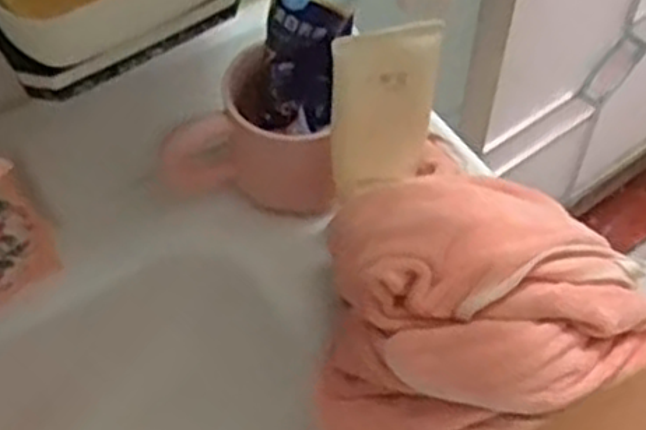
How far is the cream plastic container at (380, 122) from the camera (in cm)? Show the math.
Edge pixels: (387, 28), (384, 184)
True span ~ 8.7 cm
Span in pixels = sqrt((387 - 384)**2 + (184 - 28)**2) = 156 px
Focal length ~ 970 px
Depth = focal length * true span / span in pixels = 970 * 8.7 / 156 = 54.1 cm
